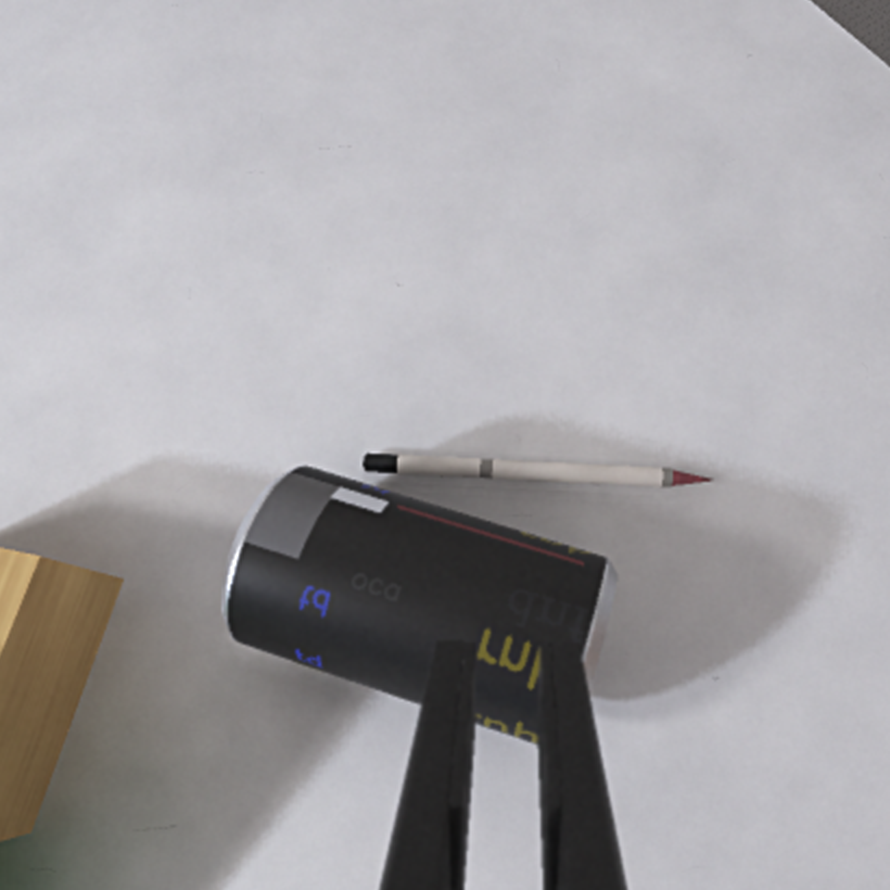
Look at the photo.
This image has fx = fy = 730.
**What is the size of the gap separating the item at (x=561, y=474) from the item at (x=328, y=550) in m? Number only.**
0.019

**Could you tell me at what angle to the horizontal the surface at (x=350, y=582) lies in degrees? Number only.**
7

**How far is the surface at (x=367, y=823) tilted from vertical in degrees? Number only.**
90

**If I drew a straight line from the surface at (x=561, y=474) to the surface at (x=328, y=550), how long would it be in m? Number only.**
0.104

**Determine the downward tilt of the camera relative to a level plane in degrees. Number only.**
70

